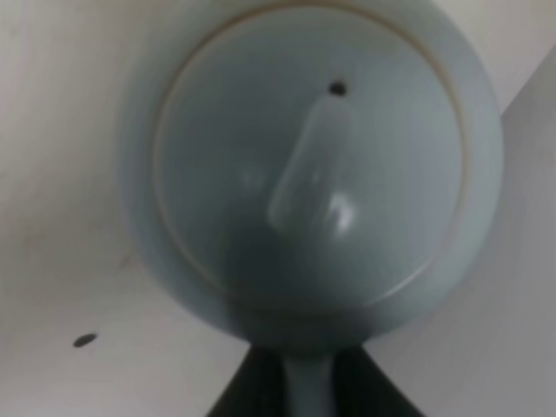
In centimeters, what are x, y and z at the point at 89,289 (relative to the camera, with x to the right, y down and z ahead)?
(-7.8, 3.2, 21.8)

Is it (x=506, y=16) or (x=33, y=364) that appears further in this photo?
(x=506, y=16)

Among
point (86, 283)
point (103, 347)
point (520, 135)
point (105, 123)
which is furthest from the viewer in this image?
point (520, 135)

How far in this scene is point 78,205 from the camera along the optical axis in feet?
0.613

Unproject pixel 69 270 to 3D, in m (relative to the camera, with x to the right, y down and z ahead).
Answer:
(-0.080, 0.023, 0.205)

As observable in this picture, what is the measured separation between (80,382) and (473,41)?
256 mm

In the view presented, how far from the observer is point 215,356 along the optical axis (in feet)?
1.043

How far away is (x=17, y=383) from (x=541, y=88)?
330 millimetres

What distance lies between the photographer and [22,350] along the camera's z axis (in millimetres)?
219

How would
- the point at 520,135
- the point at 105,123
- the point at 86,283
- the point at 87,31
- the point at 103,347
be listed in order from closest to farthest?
the point at 87,31
the point at 105,123
the point at 86,283
the point at 103,347
the point at 520,135

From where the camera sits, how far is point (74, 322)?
0.741 feet

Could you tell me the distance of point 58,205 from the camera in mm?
182

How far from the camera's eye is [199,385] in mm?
327

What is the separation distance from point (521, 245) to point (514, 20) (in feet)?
0.452

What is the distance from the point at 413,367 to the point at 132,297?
0.711 feet

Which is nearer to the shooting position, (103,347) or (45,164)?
(45,164)

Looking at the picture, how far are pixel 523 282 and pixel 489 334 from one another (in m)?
0.040

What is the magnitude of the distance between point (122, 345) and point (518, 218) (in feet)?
0.813

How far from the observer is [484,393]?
0.342 meters

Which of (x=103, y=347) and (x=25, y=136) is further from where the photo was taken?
(x=103, y=347)

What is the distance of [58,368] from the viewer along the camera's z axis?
0.790 ft

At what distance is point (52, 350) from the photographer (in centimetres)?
23.0

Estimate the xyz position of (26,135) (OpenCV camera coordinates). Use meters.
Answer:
(-0.075, -0.023, 0.159)
